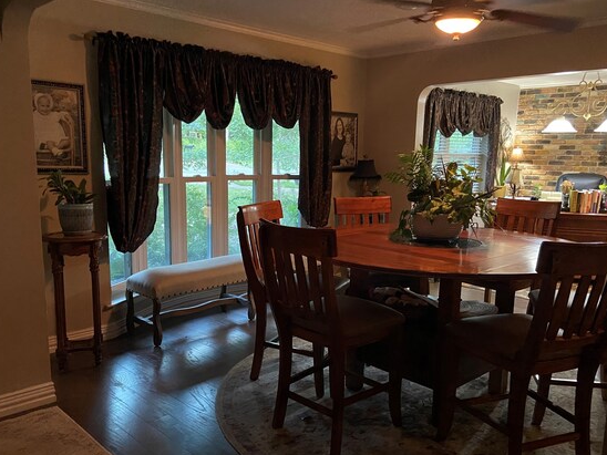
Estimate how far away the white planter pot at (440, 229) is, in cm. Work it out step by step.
Opposite edges: (411, 226), (462, 230)
Actual span ≈ 27.1 cm
Span in pixels = √((462 − 411)² + (230 − 226)²) = 51 px
Focal length ≈ 530 px
Distance = focal length × actual span ÷ span in pixels = 530 × 27.1 ÷ 51 = 281.6 cm
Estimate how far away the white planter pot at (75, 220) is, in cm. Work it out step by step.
Opposite edges: (58, 218), (93, 218)
Actual span ≈ 20.3 cm
Span in pixels = 93 − 58 = 35 px
Distance = focal length × actual span ÷ span in pixels = 530 × 20.3 ÷ 35 = 307.4 cm
